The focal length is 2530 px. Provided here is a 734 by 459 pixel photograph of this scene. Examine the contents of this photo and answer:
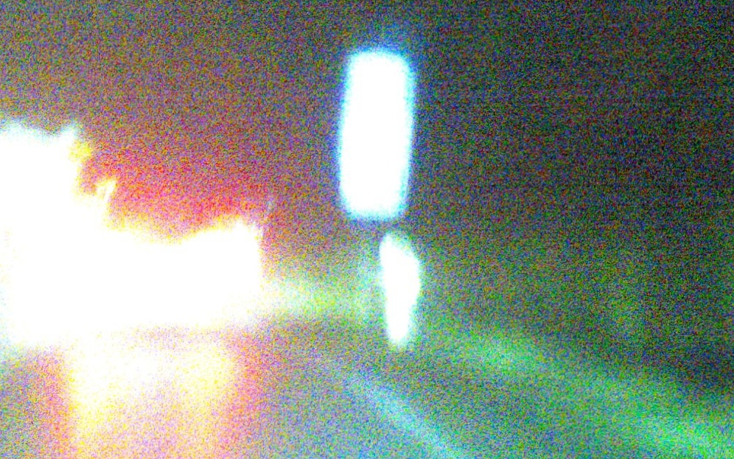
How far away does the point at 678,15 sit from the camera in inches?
1454

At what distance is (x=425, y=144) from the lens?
1300 inches

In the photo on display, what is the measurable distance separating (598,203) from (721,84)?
4.01 m

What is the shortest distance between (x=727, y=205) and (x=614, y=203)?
4.53 meters

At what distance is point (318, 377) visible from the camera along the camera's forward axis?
33.0 meters

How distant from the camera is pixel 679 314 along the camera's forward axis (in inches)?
1436

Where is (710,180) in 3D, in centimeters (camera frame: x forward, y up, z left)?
(3657, 70, -494)

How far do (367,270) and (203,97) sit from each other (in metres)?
3.09

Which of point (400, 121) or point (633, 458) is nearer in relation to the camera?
point (633, 458)

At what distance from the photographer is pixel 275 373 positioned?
33085mm

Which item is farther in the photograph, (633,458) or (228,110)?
(228,110)

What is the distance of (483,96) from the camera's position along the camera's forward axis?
3277 centimetres

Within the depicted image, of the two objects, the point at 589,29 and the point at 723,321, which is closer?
the point at 589,29

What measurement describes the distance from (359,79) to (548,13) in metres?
2.59

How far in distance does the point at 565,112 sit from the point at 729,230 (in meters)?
4.51

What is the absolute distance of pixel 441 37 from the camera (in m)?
33.0

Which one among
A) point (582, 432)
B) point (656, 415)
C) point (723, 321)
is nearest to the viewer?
point (582, 432)

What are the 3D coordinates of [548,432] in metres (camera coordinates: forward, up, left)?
(16.57, -1.32, -1.19)

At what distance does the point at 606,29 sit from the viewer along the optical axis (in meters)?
33.1

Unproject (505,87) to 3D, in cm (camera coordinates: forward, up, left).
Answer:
(3302, 184, -179)

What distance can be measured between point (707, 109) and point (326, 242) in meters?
6.03

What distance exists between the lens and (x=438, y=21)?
3300cm

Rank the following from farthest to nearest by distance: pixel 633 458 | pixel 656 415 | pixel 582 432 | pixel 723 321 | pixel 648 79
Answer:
pixel 723 321, pixel 648 79, pixel 656 415, pixel 582 432, pixel 633 458
